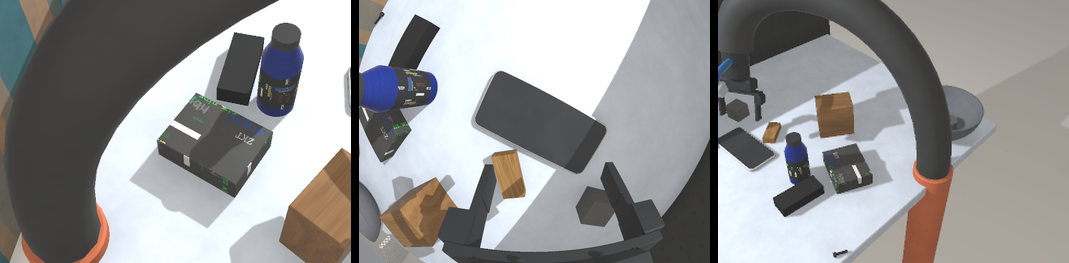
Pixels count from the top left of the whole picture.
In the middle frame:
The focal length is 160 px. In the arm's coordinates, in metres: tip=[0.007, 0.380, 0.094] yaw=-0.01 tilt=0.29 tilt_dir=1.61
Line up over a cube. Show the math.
Cube: at (594, 207)
Spot straight below the gripper: (545, 144)
Offset right in the picture ≈ 0.058 m
Offset up in the picture ≈ -0.071 m
Picture right, in the arm's axes = (cos(yaw), sin(yaw)) = (cos(-0.01), sin(-0.01)) = (1.000, -0.010)
Picture up, in the arm's axes = (-sin(yaw), cos(yaw)) = (0.010, 1.000)
Move = offset right · picture right + offset up · picture up = 0.058 · (1.000, -0.010) + (-0.071) · (0.010, 1.000) = (0.057, -0.072) m
Target = tip + move = (0.007, 0.380) + (0.057, -0.072) = (0.064, 0.308) m
Length of the move = √(0.057² + (-0.072)²) = 0.092 m
Lined up before the move (within 0.02 m)? 0.092 ≥ 0.02, so no
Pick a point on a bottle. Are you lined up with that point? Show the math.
Bottle: at (395, 88)
Spot straight below the gripper: (545, 144)
Offset right in the picture ≈ -0.138 m
Offset up in the picture ≈ 0.071 m
Picture right, in the arm's axes = (cos(yaw), sin(yaw)) = (cos(-0.01), sin(-0.01)) = (1.000, -0.010)
Picture up, in the arm's axes = (-sin(yaw), cos(yaw)) = (0.010, 1.000)
Move = offset right · picture right + offset up · picture up = -0.138 · (1.000, -0.010) + 0.071 · (0.010, 1.000) = (-0.137, 0.072) m
Target = tip + move = (0.007, 0.380) + (-0.137, 0.072) = (-0.130, 0.452) m
Length of the move = √((-0.137)² + 0.072²) = 0.155 m
Lined up (within 0.02 m)? 0.155 ≥ 0.02, so no
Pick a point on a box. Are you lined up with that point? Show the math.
Box: at (384, 131)
Spot straight below the gripper: (545, 144)
Offset right in the picture ≈ -0.225 m
Offset up in the picture ≈ 0.022 m
Picture right, in the arm's axes = (cos(yaw), sin(yaw)) = (cos(-0.01), sin(-0.01)) = (1.000, -0.010)
Picture up, in the arm's axes = (-sin(yaw), cos(yaw)) = (0.010, 1.000)
Move = offset right · picture right + offset up · picture up = -0.225 · (1.000, -0.010) + 0.022 · (0.010, 1.000) = (-0.225, 0.024) m
Target = tip + move = (0.007, 0.380) + (-0.225, 0.024) = (-0.218, 0.404) m
Length of the move = √((-0.225)² + 0.024²) = 0.226 m
Lined up (within 0.02 m)? 0.226 ≥ 0.02, so no
